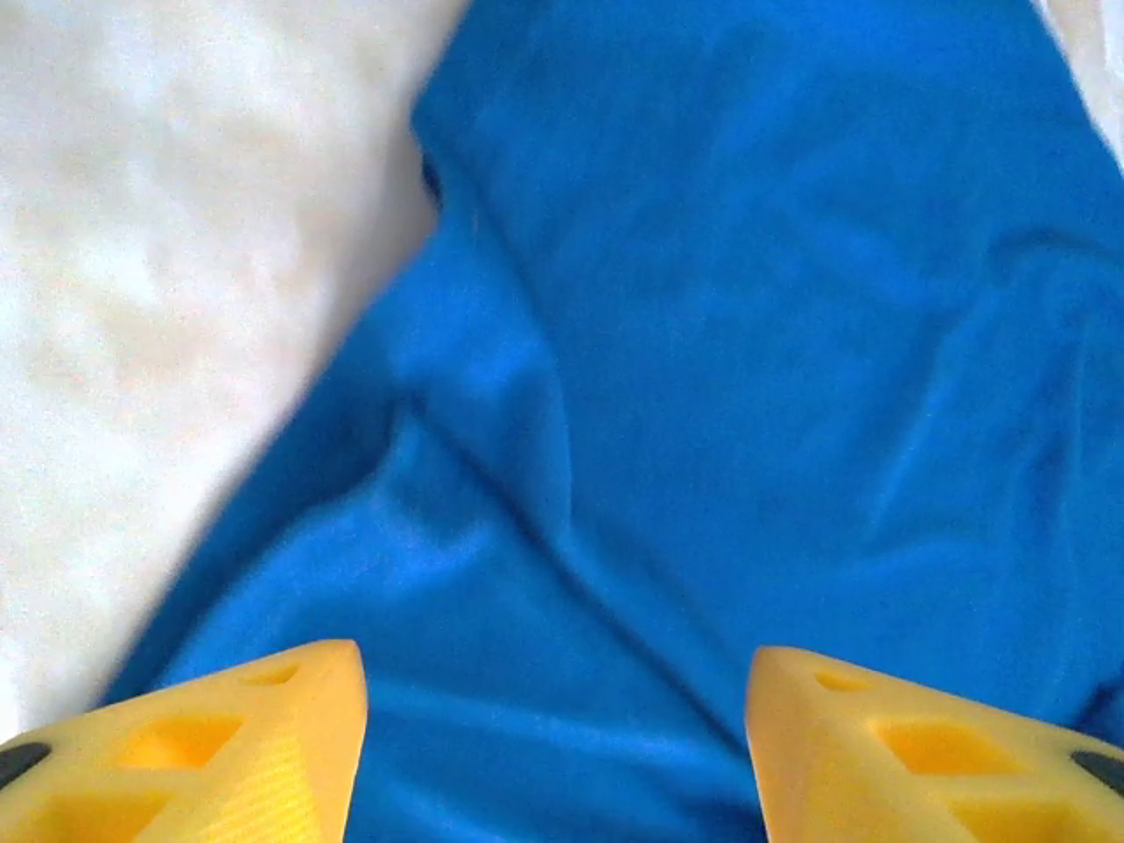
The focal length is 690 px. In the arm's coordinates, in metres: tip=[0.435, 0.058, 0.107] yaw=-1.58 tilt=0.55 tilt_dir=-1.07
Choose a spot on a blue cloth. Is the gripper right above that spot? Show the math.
Blue cloth: at (743, 360)
Spot straight below the gripper: (385, 502)
Gap right in the picture ≈ 0.109 m
Gap up in the picture ≈ 0.031 m
Picture right, in the arm's axes = (cos(yaw), sin(yaw)) = (cos(-1.58), sin(-1.58)) = (-0.009, -1.000)
Picture up, in the arm's axes = (-sin(yaw), cos(yaw)) = (1.000, -0.009)
Move = gap right · picture right + gap up · picture up = 0.109 · (-0.009, -1.000) + 0.031 · (1.000, -0.009) = (0.030, -0.109) m
Goal = tip + move = (0.435, 0.058) + (0.030, -0.109) = (0.465, -0.051) m
Distance to move = √(0.030² + (-0.109)²) = 0.113 m
Lined up (within 0.02 m)? 0.113 ≥ 0.02, so no
